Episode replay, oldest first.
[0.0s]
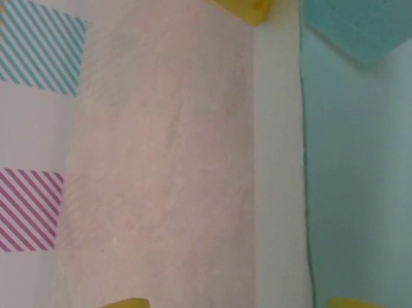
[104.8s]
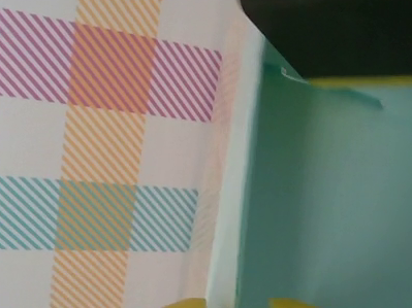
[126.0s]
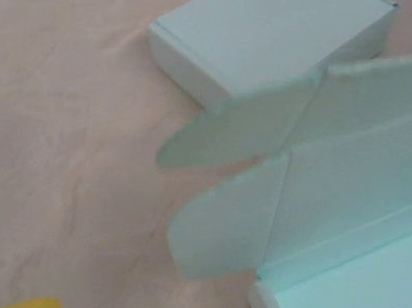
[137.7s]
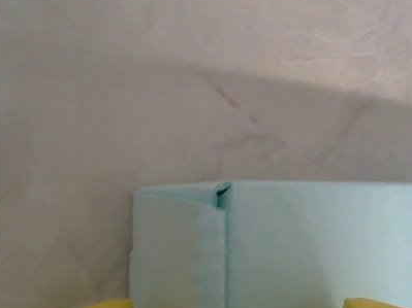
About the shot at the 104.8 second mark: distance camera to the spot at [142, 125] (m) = 0.49
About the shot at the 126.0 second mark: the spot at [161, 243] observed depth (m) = 0.24
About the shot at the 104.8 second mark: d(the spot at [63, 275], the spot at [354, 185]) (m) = 0.45
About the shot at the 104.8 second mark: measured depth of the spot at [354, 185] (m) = 0.15
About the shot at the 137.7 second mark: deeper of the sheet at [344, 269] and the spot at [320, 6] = spot at [320, 6]
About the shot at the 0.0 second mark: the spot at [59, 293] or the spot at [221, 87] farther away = spot at [59, 293]
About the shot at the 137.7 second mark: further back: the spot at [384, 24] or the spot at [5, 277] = spot at [384, 24]
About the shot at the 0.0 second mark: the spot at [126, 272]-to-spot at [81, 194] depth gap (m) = 0.08
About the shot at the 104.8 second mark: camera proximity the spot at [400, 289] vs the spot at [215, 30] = spot at [400, 289]
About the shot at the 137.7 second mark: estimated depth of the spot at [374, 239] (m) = 0.10
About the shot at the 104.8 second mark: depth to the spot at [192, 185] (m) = 0.52
